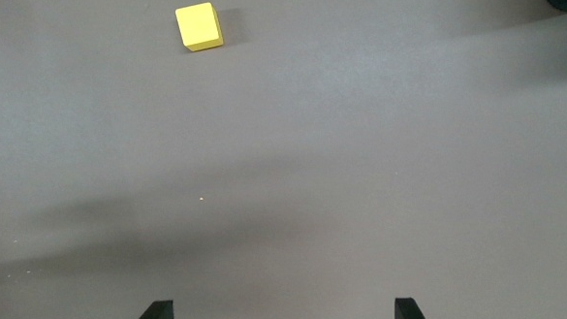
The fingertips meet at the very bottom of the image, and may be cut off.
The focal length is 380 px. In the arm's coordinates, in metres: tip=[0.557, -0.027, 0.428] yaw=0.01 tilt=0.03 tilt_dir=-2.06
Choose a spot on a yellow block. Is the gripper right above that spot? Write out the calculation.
Yellow block: pixel (198, 22)
Where the gripper would land: (303, 169)
Gap right in the picture ≈ -0.138 m
Gap up in the picture ≈ 0.209 m
Picture right, in the arm's axes = (cos(yaw), sin(yaw)) = (cos(0.01), sin(0.01)) = (1.000, 0.010)
Picture up, in the arm's axes = (-sin(yaw), cos(yaw)) = (-0.010, 1.000)
Move = gap right × picture right + gap up × picture up = -0.138 × (1.000, 0.010) + 0.209 × (-0.010, 1.000) = (-0.140, 0.208) m
Target = tip + move = (0.557, -0.027) + (-0.140, 0.208) = (0.417, 0.181) m
Distance to move = √((-0.140)² + 0.208²) = 0.251 m
Lined up (within 0.02 m)? 0.251 ≥ 0.02, so no
